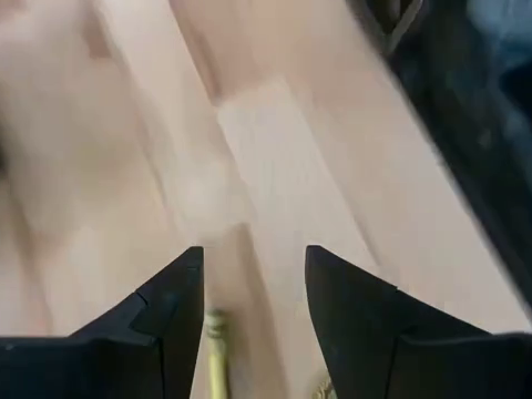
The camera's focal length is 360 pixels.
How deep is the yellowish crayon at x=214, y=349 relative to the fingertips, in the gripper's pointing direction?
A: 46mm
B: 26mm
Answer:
A
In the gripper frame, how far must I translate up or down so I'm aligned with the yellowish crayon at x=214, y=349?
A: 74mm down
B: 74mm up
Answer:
A
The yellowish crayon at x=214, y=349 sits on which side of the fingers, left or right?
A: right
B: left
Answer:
B
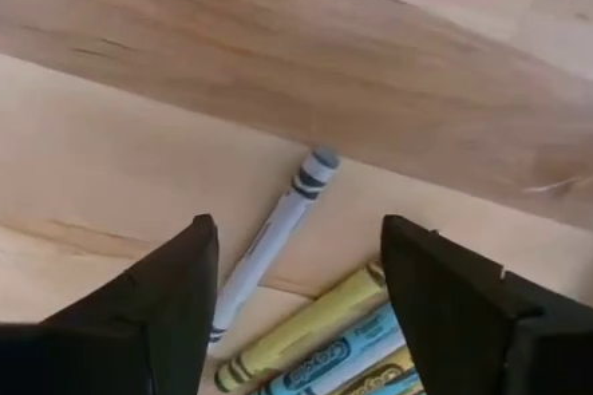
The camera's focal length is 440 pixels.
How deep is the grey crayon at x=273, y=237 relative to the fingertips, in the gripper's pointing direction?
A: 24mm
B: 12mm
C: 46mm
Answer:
A
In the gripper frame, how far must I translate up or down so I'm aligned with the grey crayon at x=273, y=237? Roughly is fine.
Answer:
15mm down.
